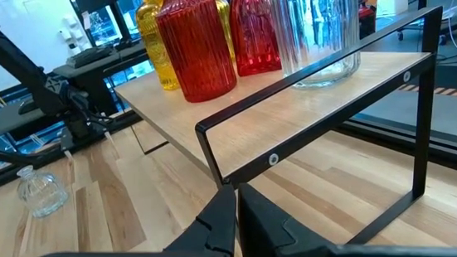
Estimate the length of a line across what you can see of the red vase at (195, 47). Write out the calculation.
Actual size ≈ 5.7 cm
Opposite edges: (169, 55), (224, 39)
Apparent size = √((224 − 169)² + (55 − 39)²) = 57 px
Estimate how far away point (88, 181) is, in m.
0.528
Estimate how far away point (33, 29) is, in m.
2.465
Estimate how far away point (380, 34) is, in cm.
18.4
